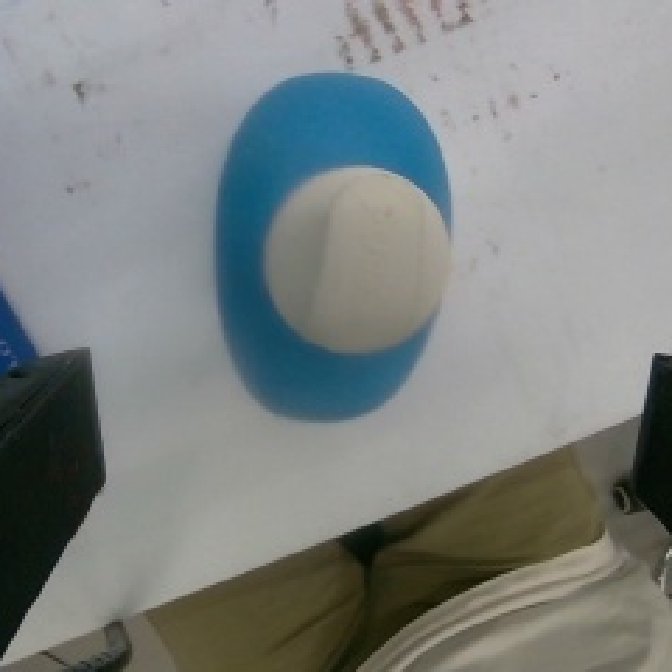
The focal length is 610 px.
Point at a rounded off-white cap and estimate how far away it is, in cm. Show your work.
Pixel: (357, 247)
Opposite edges: (264, 261), (449, 261)
Size in pixels = 449 − 264 = 185 px
True size ≈ 3.2 cm
Depth = focal length × true size ÷ size in pixels = 610 × 3.2 ÷ 185 = 10.6 cm
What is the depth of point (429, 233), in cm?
9.9
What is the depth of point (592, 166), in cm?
30.5
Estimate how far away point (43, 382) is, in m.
0.085
